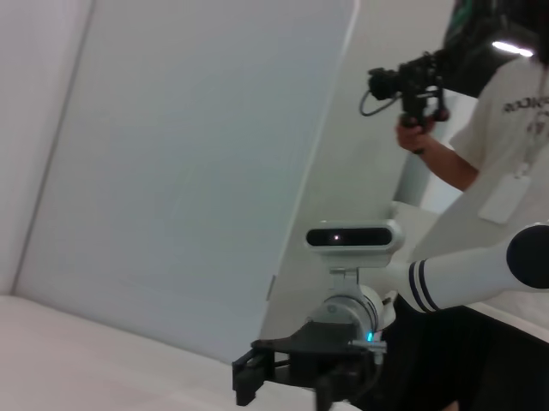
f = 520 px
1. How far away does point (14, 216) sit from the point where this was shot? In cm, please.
77.6cm
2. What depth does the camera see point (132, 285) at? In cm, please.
84.2cm
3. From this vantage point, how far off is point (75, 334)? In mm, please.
754mm
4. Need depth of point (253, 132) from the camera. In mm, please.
824mm
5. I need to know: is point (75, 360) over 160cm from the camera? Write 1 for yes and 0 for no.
0
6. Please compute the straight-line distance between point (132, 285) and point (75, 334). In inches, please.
4.7in
